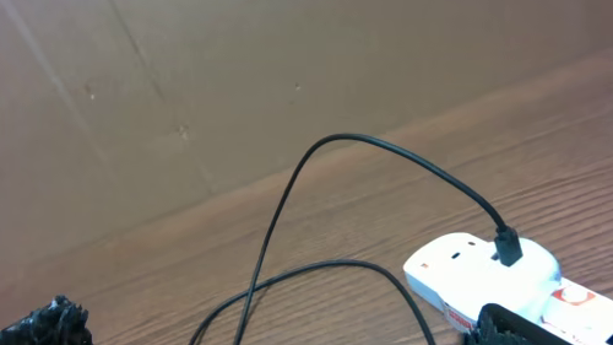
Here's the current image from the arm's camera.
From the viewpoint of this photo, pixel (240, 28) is 0.55m away.
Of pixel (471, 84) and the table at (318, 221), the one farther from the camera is pixel (471, 84).
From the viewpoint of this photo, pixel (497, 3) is 0.56m away.
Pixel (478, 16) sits 0.57m from the camera.
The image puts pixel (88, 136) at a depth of 0.60m.
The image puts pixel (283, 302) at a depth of 0.37m.
